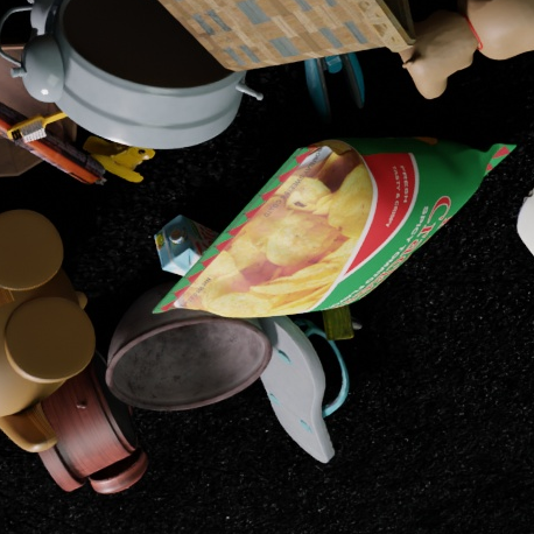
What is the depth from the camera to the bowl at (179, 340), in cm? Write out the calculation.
Opposite edges: (107, 349), (272, 349)
Physical size parallel to the image plane ≈ 14.4 cm
Size in the image = 272 - 107 = 165 px
Focal length ≈ 1070 px
Distance from the camera = focal length * physical size / size in the image = 1070 * 14.4 / 165 = 93.4 cm
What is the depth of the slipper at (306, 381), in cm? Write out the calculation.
Opposite edges: (266, 319), (326, 463)
Physical size parallel to the image plane ≈ 14.8 cm
Size in the image = sqrt((326 - 266)^2 + (463 - 319)^2) = 156 px
Distance from the camera = focal length * physical size / size in the image = 1070 * 14.8 / 156 = 101.5 cm
